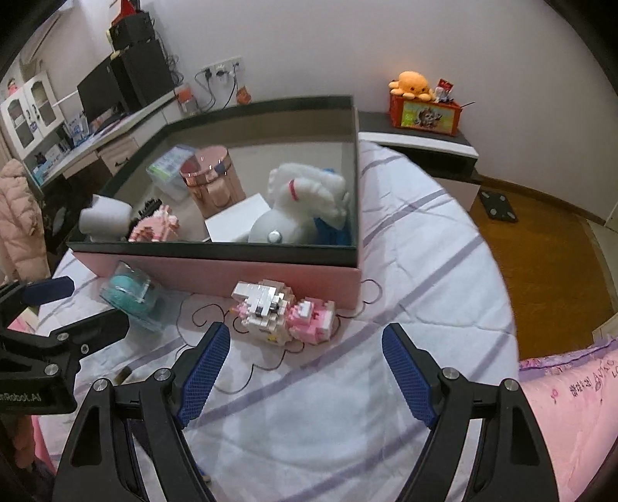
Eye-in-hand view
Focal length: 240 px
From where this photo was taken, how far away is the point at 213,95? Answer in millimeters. 1015 mm.
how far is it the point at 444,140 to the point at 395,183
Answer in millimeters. 946 mm.
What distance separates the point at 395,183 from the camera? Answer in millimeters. 204 mm.
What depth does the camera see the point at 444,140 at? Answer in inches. 32.3 in.
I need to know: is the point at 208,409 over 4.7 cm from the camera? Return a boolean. True
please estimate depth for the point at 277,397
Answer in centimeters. 11.8 cm.
